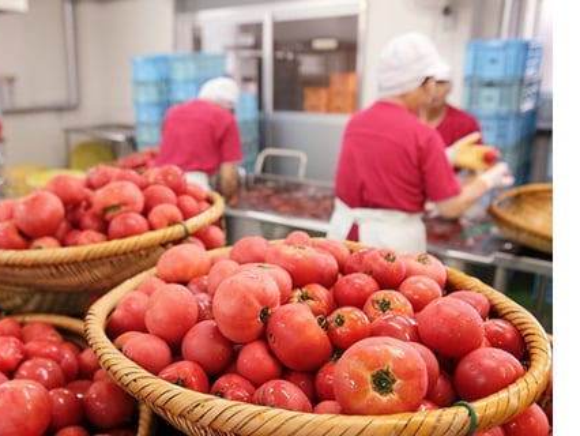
Prompt: Which of these is bigger in the real scene: the white cap at [406, 63] or the blue plastic crate at [503, 57]?
Response: The blue plastic crate.

Prompt: How about the white cap at [406, 63], does it exceed 0.09 m across? (Y/N)
Response: Y.

Prompt: Find the real distance, not the image one, between the white cap at [406, 63] and the wicker basket at [67, 266]. A rough figure will do.
Response: About 1.4 m.

Prompt: In this image, which is closer: the white cap at [406, 63] or the blue plastic crate at [503, 57]?
Response: The white cap.

